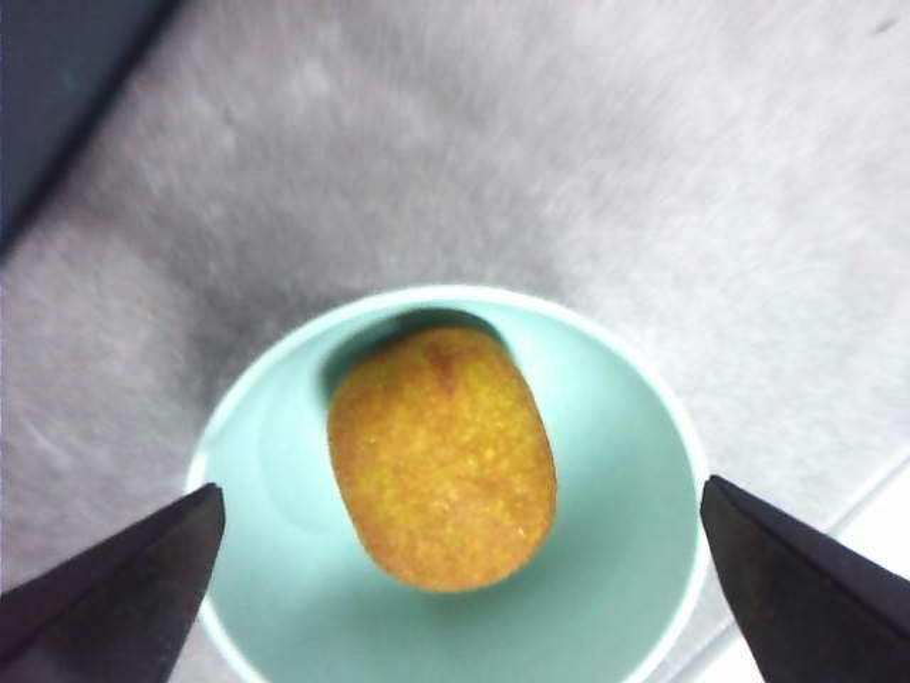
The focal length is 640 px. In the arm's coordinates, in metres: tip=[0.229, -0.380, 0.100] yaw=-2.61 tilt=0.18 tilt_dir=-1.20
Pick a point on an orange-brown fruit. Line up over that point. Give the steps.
Orange-brown fruit: pixel (441, 447)
Going straight down, the gripper lands at: (465, 440)
Error right in the image ≈ -0.006 m
Error up in the image ≈ -0.002 m
Image right, in the arm's axes = (cos(yaw), sin(yaw)) = (cos(-2.61), sin(-2.61)) = (-0.862, -0.507)
Image up, in the arm's axes = (-sin(yaw), cos(yaw)) = (0.507, -0.862)
Move = error right × image right + error up × image up = -0.006 × (-0.862, -0.507) + (-0.002) × (0.507, -0.862) = (0.004, 0.005) m
Goal = tip + move = (0.229, -0.380) + (0.004, 0.005) = (0.233, -0.375) m
Length of the move = √(0.004² + 0.005²) = 0.006 m
Lined up already (within 0.02 m)? 0.006 < 0.02, so yes
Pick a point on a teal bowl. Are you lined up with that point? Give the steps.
Teal bowl: pixel (299, 608)
Going straight down, the gripper lands at: (465, 440)
Error right in the image ≈ -0.046 m
Error up in the image ≈ -0.053 m
Image right, in the arm's axes = (cos(yaw), sin(yaw)) = (cos(-2.61), sin(-2.61)) = (-0.862, -0.507)
Image up, in the arm's axes = (-sin(yaw), cos(yaw)) = (0.507, -0.862)
Move = error right × image right + error up × image up = -0.046 × (-0.862, -0.507) + (-0.053) × (0.507, -0.862) = (0.013, 0.069) m
Goal = tip + move = (0.229, -0.380) + (0.013, 0.069) = (0.242, -0.311) m
Length of the move = √(0.013² + 0.069²) = 0.070 m
Lined up (within 0.02 m)? 0.070 ≥ 0.02, so no
